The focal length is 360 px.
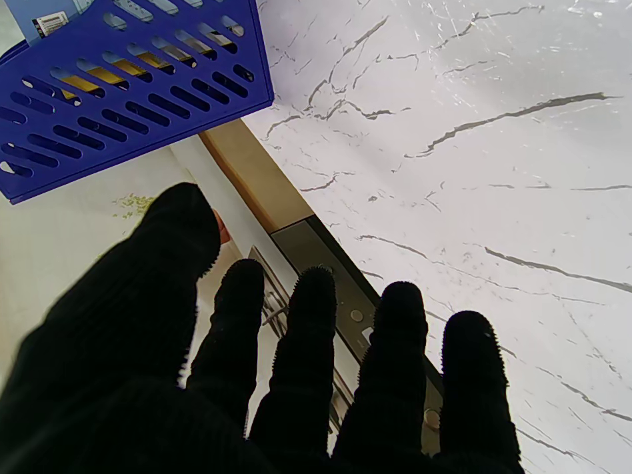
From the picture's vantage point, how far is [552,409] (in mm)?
254

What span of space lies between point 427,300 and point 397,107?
0.560 feet

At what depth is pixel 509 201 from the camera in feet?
0.707

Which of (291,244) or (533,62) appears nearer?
(533,62)

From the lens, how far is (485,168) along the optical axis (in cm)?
21.9

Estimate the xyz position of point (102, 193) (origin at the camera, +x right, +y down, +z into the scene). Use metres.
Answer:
(-0.446, -0.092, 0.736)

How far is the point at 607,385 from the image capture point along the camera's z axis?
0.210 metres

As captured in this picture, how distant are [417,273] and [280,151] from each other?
10.44 inches

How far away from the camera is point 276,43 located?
0.376m

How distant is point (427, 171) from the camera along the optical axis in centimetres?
26.3

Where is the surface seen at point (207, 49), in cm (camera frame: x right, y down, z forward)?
(-11.3, -19.3, 37.6)

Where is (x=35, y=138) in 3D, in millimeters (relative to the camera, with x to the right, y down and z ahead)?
(-271, -95, 335)

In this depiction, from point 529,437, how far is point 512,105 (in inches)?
9.95

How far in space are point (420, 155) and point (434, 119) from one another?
1.18 inches

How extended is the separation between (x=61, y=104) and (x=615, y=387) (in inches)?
18.51

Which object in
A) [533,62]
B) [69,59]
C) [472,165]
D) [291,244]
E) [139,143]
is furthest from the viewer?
[291,244]

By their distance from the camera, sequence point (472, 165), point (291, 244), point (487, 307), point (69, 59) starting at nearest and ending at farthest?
point (472, 165)
point (487, 307)
point (69, 59)
point (291, 244)

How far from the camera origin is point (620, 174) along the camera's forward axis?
16.2 cm

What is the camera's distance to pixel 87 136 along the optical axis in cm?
35.8

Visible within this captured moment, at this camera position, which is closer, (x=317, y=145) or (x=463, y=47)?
(x=463, y=47)

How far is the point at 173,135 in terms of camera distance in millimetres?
394

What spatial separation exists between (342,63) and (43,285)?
1.998ft

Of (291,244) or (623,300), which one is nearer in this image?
(623,300)
